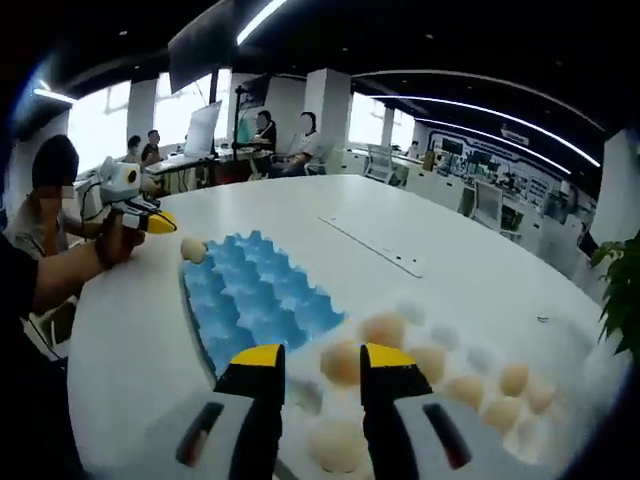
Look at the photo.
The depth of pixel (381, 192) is 84 cm.
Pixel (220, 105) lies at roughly 62 cm from the camera.
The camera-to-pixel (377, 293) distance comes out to 29 cm.
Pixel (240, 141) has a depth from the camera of 172 cm.
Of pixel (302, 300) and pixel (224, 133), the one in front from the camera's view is pixel (302, 300).
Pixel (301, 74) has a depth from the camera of 360 cm.
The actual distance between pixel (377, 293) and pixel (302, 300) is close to 12 cm.
